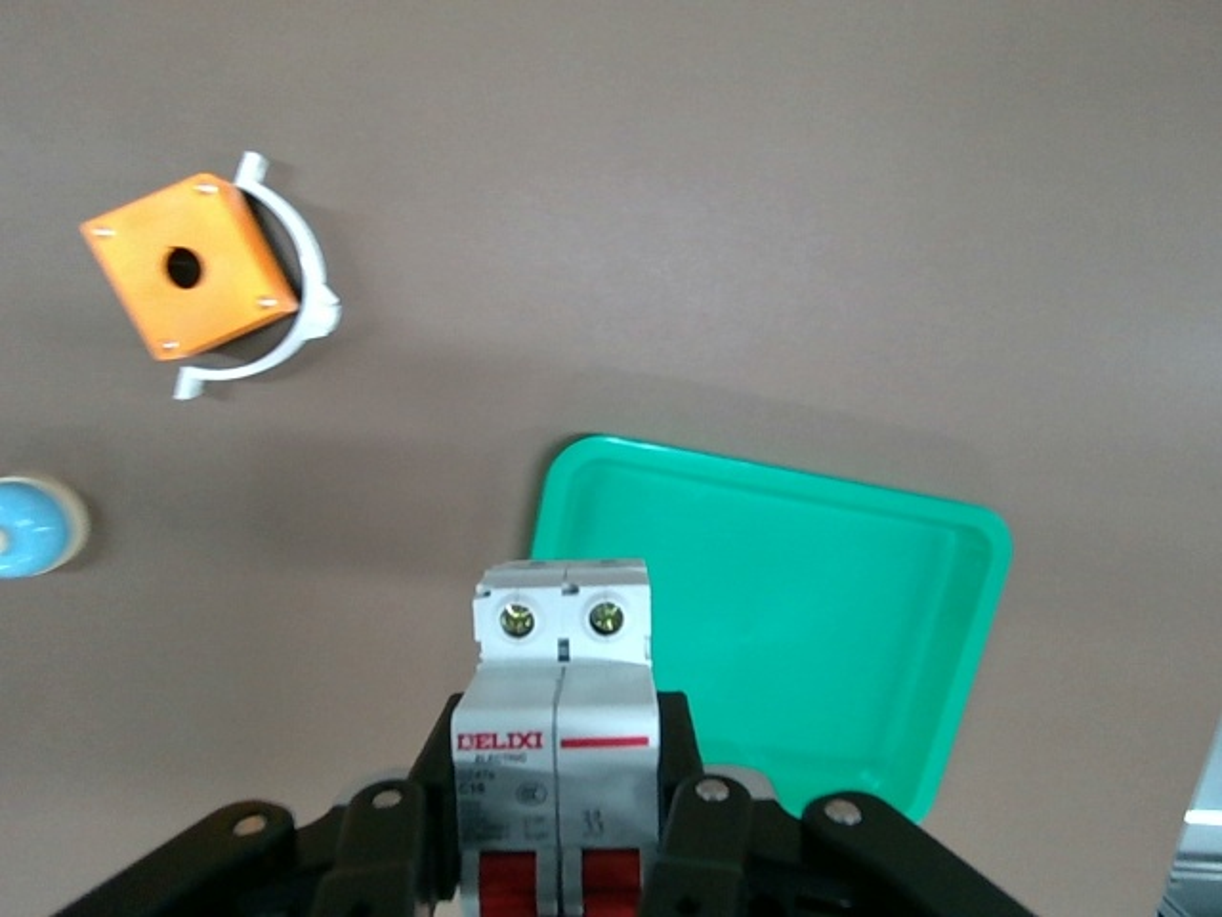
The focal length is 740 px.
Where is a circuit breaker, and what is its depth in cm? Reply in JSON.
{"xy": [566, 728], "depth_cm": 12.8}
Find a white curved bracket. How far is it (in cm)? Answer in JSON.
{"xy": [308, 327], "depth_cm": 44.6}
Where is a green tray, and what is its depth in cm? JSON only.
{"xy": [802, 614], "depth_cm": 54.1}
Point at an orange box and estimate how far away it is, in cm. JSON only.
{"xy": [188, 264], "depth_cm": 39.3}
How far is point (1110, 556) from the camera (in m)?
0.56
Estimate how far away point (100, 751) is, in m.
0.50
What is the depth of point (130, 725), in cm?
50.0
